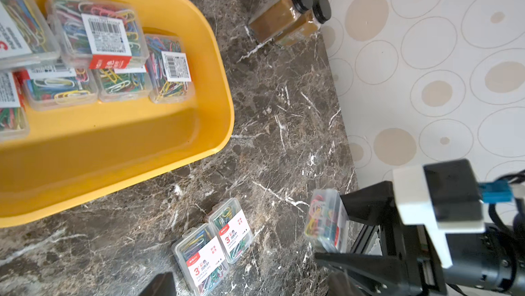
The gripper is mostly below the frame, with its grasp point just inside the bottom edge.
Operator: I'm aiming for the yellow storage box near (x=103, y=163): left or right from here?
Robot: left
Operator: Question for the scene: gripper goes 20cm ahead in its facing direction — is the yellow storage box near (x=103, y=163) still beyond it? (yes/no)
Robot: no
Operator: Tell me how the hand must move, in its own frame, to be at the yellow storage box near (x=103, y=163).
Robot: 14.8cm to the left, then 2.3cm down, then 14.0cm forward
